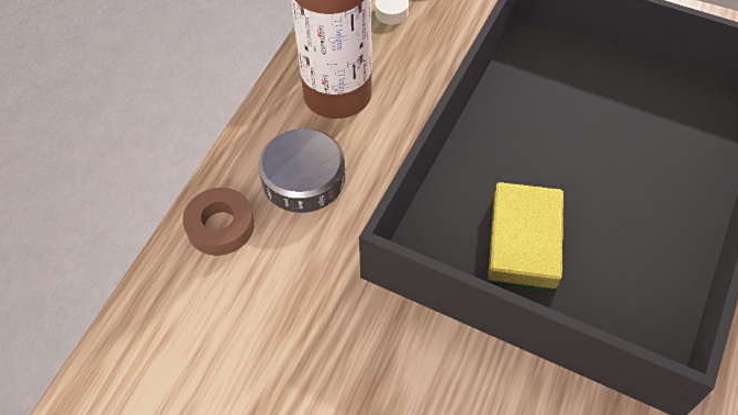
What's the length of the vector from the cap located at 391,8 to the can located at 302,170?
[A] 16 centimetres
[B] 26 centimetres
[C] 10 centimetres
B
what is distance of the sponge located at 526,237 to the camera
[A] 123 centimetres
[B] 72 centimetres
B
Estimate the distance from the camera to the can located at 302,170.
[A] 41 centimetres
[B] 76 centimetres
B
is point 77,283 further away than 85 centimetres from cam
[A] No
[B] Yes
B
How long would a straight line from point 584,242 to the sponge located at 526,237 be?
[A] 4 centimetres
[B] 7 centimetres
B
